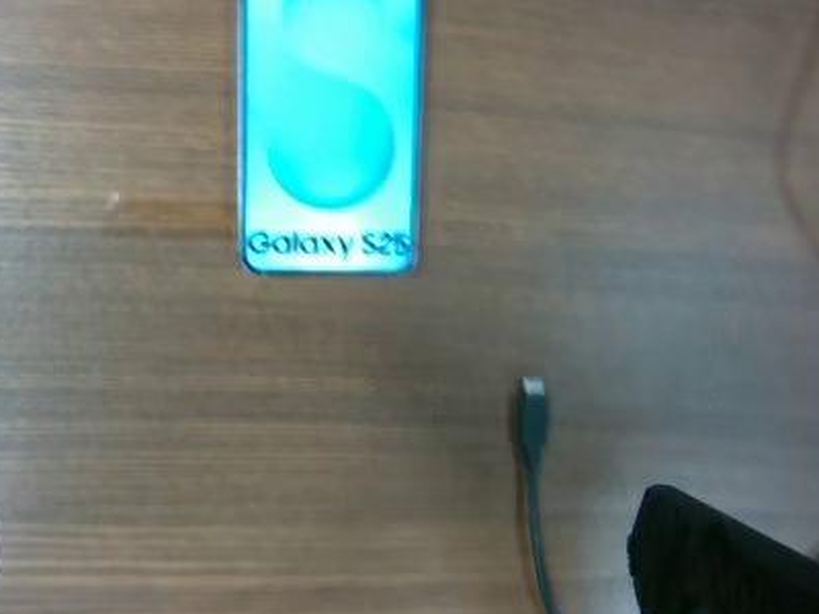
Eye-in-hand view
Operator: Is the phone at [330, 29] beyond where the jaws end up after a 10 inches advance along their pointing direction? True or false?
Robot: False.
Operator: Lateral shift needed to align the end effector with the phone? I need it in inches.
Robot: right by 0.2
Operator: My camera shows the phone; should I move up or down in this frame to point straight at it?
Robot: up
